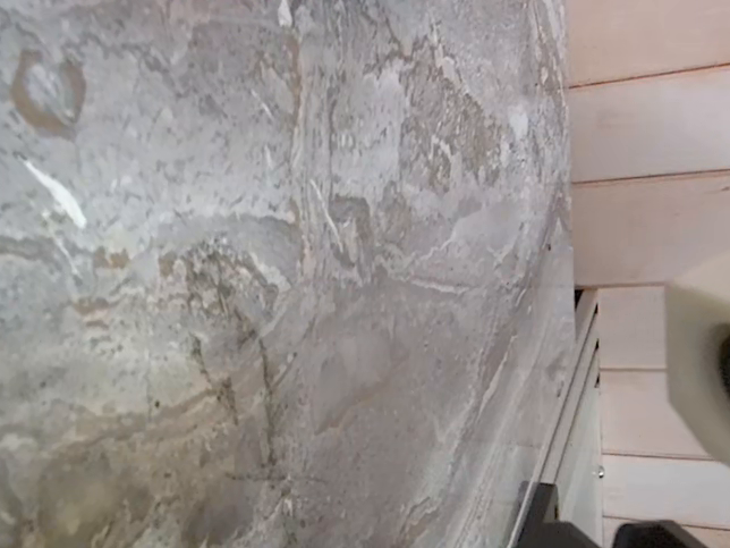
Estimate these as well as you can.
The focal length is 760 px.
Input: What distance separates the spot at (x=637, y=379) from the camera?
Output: 25.6 in.
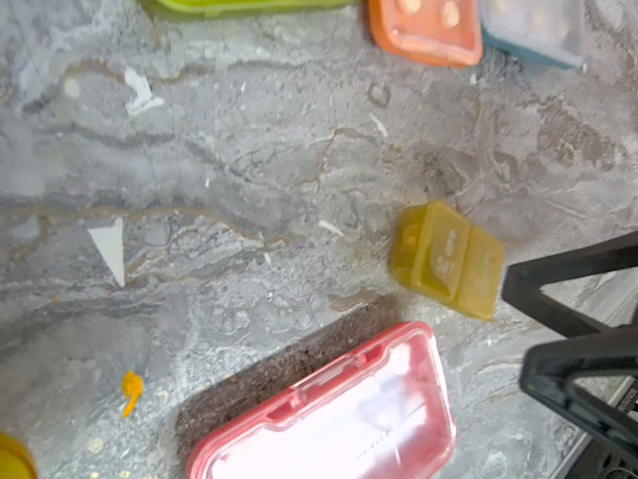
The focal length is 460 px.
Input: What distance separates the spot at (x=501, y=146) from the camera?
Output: 10.7 in.
